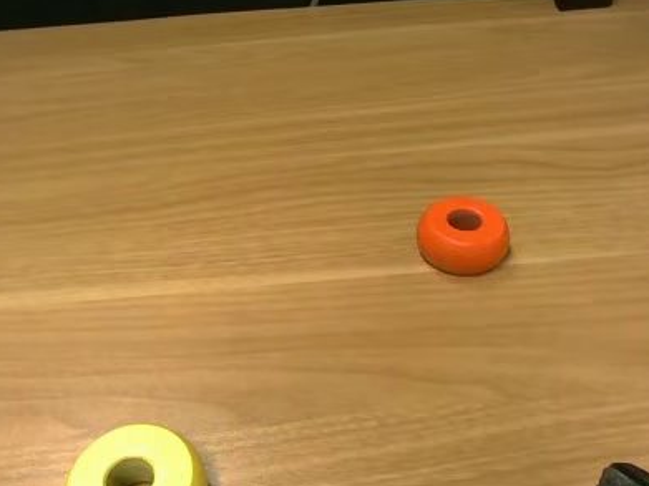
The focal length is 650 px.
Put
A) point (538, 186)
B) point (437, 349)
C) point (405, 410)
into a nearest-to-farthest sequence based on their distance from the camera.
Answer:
1. point (405, 410)
2. point (437, 349)
3. point (538, 186)

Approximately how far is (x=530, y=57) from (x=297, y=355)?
0.33 metres

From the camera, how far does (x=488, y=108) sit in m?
0.44

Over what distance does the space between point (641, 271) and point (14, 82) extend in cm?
44.5

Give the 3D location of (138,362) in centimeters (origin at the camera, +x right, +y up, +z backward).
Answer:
(-8.0, -5.2, -27.3)

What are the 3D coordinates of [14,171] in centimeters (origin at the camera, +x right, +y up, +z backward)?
(-19.2, 4.4, -39.1)

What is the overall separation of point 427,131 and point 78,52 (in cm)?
29.9

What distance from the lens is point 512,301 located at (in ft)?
0.99

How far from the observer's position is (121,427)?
0.25 m

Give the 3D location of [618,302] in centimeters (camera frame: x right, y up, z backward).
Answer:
(13.2, -2.7, -29.9)

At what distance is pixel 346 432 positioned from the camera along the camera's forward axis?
246mm

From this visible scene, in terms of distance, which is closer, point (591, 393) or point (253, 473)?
point (253, 473)

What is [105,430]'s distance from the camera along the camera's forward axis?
246 millimetres

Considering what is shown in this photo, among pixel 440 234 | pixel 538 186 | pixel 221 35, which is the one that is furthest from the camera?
pixel 221 35

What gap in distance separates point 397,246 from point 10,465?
201 mm

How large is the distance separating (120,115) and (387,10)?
261mm

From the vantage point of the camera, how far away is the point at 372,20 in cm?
55.8

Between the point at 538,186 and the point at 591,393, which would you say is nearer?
the point at 591,393

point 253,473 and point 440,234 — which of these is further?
point 440,234

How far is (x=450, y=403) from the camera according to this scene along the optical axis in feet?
0.84

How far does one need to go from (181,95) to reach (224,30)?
0.12 m

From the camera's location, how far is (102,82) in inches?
18.95

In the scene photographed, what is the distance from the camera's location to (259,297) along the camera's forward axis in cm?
30.4
